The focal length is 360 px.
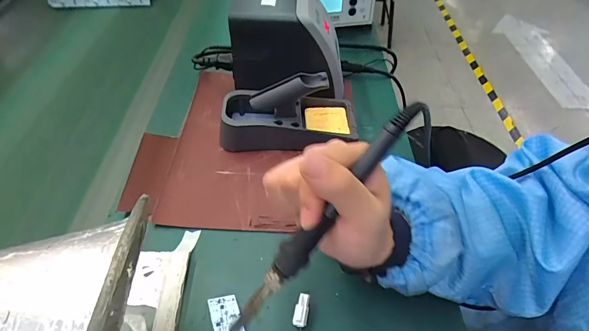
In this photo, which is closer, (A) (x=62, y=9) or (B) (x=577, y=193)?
(B) (x=577, y=193)

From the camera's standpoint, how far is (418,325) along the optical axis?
1.010 ft

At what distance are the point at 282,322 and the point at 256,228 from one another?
3.96 inches

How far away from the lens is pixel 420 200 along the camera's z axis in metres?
0.281

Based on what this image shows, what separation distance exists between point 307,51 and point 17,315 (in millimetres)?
413

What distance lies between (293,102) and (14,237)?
460mm

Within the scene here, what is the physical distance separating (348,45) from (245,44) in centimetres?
22.2

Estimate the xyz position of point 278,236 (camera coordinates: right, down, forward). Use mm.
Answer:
(-16, 72, 363)

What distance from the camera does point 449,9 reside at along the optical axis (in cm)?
231.7

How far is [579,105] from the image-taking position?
1.760 m

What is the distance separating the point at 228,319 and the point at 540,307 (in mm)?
286

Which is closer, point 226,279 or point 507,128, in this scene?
point 226,279

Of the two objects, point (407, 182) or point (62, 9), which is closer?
point (407, 182)

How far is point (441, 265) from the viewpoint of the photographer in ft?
0.892

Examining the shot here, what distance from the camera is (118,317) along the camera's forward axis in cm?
26.7

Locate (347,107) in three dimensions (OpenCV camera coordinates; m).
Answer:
(0.070, -0.076, 0.467)

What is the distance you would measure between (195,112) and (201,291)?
262mm

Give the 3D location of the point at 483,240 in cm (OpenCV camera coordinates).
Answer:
(15.8, 6.3, 29.7)

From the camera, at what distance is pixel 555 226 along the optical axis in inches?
12.28

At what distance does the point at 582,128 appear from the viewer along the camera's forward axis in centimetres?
167.9

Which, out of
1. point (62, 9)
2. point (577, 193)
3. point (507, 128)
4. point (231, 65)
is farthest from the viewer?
point (507, 128)

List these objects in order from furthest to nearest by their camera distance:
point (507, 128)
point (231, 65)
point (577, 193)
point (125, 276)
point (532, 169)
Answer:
point (507, 128) > point (231, 65) > point (532, 169) > point (577, 193) > point (125, 276)

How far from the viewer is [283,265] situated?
0.231 m
